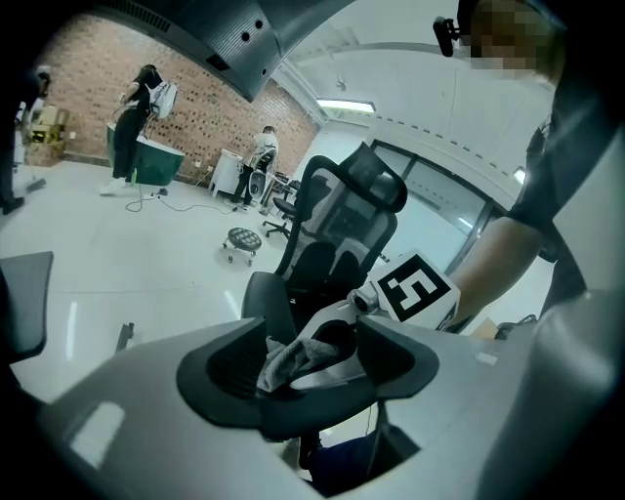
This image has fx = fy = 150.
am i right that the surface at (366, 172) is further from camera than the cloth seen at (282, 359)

yes

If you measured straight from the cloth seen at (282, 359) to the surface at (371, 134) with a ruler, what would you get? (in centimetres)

381.1 centimetres

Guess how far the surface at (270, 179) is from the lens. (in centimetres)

Maybe 285.9 centimetres.

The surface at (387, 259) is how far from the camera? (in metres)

About 2.699 metres from the camera.

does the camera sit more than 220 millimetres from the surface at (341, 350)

no

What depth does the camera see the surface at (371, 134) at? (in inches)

Somewhere near 103.2 inches.

